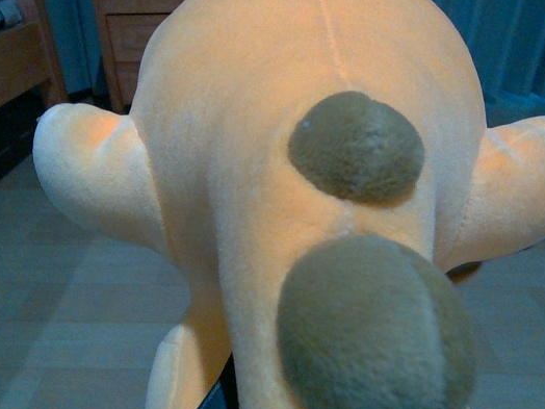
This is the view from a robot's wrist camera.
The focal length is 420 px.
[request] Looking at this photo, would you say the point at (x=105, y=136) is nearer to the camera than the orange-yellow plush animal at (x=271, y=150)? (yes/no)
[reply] no
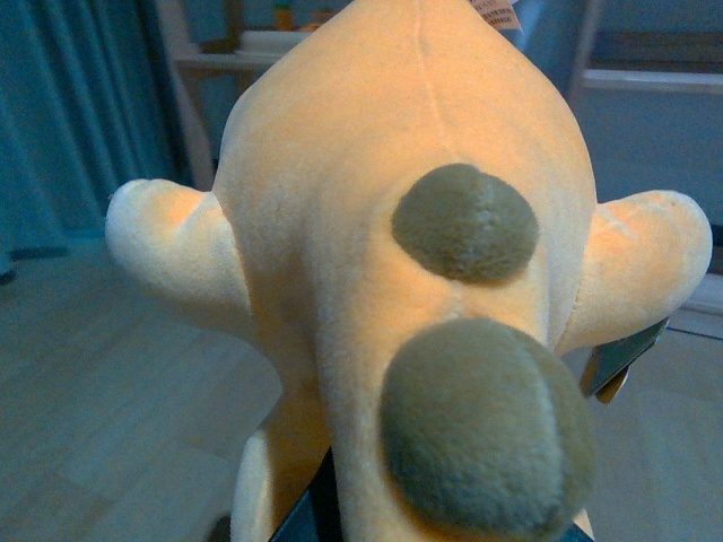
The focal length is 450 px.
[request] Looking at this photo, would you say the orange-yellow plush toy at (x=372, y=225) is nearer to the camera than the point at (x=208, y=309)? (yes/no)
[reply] yes
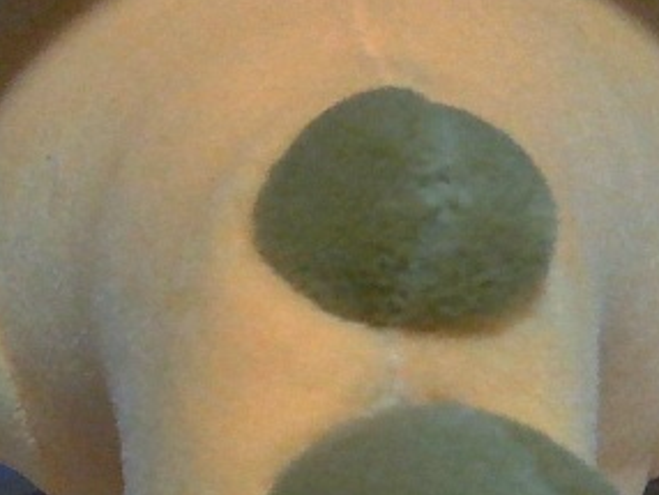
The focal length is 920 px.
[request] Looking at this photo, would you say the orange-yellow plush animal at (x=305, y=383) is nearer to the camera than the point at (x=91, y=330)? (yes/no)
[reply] yes
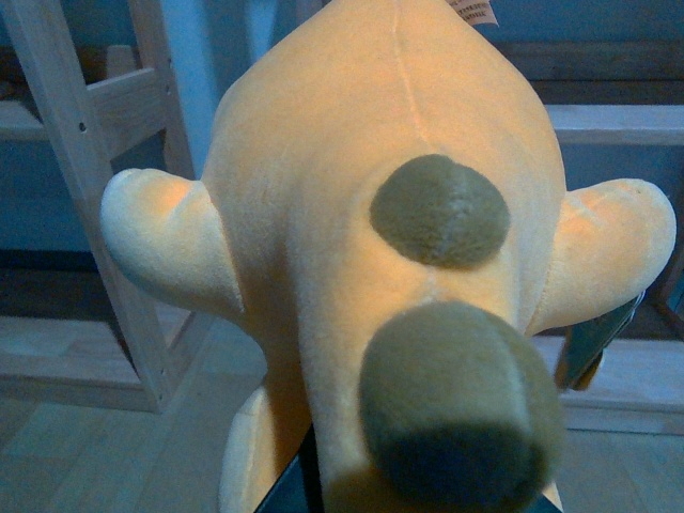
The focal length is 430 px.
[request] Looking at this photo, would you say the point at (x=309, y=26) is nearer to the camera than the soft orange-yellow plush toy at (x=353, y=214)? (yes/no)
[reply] no
